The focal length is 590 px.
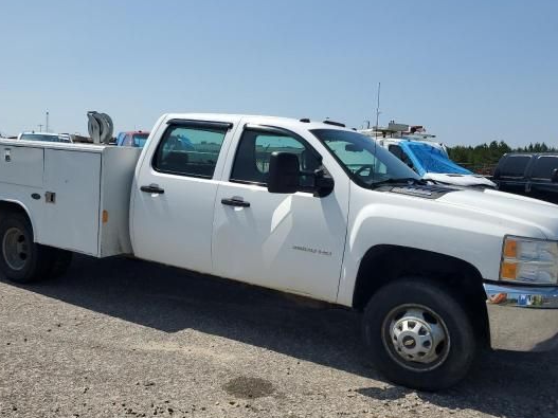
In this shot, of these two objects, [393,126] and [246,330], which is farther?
[393,126]

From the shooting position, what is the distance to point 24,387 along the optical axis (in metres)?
3.92

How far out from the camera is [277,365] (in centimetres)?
462

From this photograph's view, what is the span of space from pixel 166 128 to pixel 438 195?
2765 mm

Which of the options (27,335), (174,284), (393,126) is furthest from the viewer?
(393,126)

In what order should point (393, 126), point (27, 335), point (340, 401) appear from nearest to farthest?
point (340, 401) < point (27, 335) < point (393, 126)

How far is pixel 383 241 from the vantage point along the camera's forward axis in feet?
14.3

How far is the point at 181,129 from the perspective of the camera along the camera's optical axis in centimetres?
573

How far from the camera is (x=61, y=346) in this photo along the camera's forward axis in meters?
4.72

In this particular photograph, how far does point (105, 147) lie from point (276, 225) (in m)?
2.01

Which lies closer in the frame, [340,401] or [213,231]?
[340,401]

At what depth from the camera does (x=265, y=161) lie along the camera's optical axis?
517 centimetres

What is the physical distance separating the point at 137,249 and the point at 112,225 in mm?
333

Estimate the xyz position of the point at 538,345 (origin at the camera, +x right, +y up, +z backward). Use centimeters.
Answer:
(176, -93, -403)

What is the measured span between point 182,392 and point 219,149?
2271mm

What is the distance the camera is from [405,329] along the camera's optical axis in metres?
4.28

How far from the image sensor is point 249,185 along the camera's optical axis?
5085 millimetres

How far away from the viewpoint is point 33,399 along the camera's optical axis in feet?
12.3

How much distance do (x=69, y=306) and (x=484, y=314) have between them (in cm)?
395

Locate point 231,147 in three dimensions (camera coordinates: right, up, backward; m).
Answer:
(-0.43, 0.56, -5.30)

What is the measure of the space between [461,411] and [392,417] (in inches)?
21.2

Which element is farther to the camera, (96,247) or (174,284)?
(174,284)

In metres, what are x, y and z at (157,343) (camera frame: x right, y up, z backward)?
(-1.03, -1.14, -4.94)
